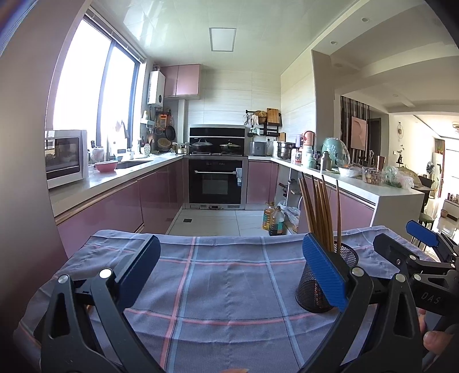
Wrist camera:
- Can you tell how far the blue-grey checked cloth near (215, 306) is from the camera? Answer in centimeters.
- about 23.4 cm
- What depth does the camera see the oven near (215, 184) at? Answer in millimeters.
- about 2504 mm
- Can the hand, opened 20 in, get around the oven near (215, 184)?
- no
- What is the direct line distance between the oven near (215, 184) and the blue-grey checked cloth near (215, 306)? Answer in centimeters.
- about 228.7 cm
